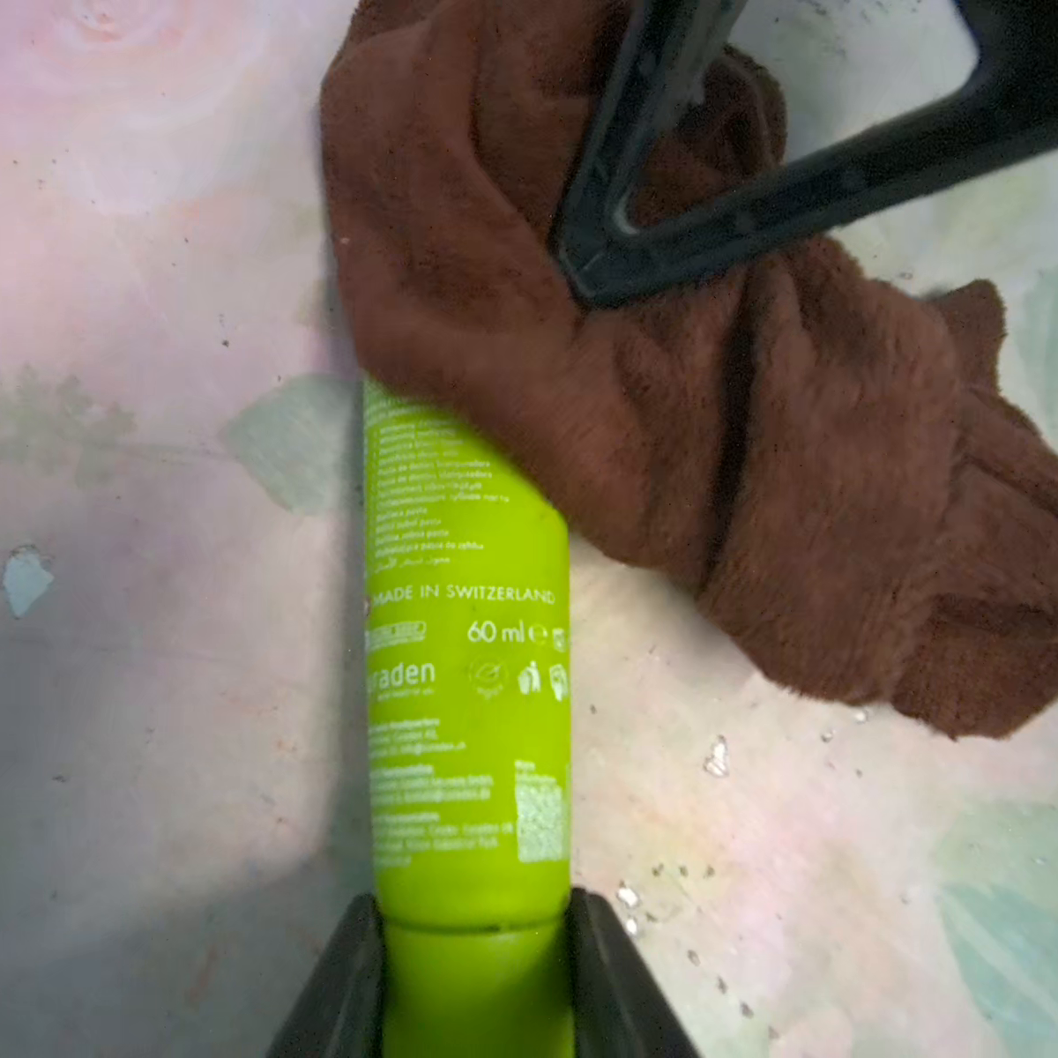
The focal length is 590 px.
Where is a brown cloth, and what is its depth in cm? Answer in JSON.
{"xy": [769, 431], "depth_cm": 9.4}
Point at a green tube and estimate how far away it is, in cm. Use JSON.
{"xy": [469, 677], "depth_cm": 8.7}
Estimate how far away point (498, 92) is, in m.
0.103
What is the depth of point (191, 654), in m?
0.112
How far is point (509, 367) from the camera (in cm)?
9.2
